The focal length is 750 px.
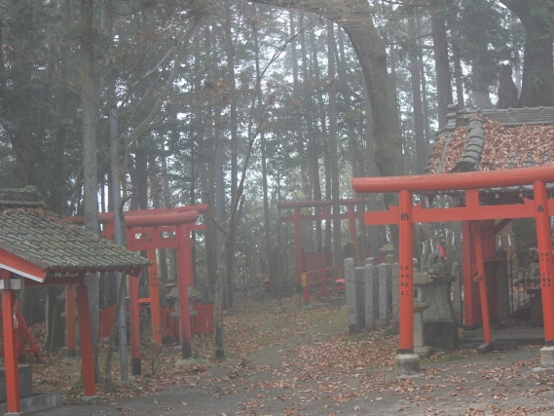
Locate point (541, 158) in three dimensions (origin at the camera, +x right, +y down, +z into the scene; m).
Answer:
(4.89, -0.92, 13.77)

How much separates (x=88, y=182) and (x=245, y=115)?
17.9 metres

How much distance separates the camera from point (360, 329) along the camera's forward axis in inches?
722

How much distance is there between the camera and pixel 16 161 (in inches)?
916

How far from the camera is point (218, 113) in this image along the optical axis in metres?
21.8

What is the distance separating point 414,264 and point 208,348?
587 centimetres

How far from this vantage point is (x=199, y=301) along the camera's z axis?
21.5 m

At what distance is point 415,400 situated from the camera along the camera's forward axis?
32.1 ft

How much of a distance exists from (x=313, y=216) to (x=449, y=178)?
19756 millimetres

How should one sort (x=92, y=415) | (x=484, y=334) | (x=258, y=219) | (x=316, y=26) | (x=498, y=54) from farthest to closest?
(x=258, y=219) → (x=498, y=54) → (x=316, y=26) → (x=484, y=334) → (x=92, y=415)

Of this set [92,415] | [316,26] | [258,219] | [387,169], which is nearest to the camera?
[92,415]

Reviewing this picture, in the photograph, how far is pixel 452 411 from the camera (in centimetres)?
876

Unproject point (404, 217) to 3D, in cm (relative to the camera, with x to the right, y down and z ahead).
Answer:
(206, 16, 1204)

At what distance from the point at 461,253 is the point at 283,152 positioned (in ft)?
48.0

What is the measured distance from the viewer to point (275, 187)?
44.6m

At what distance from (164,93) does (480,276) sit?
290 inches

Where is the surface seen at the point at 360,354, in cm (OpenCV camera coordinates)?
(176, 307, 1570)

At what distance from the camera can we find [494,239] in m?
15.8

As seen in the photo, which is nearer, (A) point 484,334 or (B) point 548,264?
(B) point 548,264

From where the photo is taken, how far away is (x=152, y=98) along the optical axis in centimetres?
2372

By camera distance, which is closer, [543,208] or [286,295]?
[543,208]

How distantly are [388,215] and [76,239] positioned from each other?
502 cm

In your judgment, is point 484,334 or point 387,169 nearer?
point 484,334
